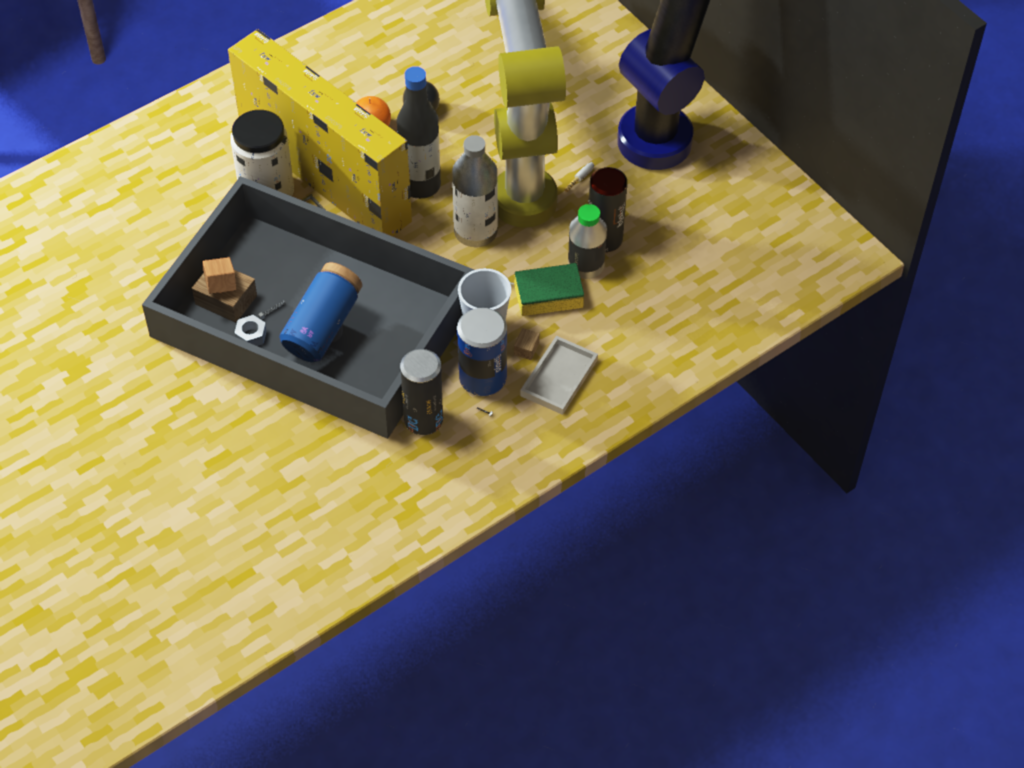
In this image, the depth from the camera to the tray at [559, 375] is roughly 8.9 feet.
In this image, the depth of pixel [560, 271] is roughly 9.1 feet.
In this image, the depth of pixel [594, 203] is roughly 9.0 feet.
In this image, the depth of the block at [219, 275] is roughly 8.9 feet.
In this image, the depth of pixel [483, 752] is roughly 10.0 feet.
